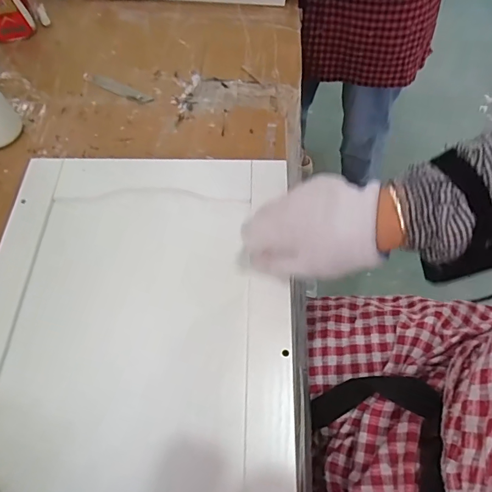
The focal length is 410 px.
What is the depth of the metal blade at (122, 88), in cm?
54.9
